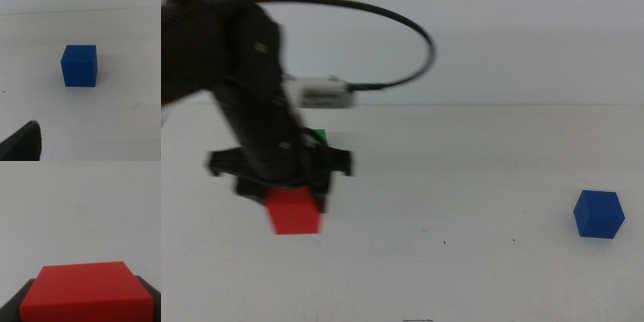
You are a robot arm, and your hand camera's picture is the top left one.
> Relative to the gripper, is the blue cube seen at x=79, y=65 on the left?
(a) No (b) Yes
b
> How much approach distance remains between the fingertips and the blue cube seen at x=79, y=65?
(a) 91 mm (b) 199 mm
b
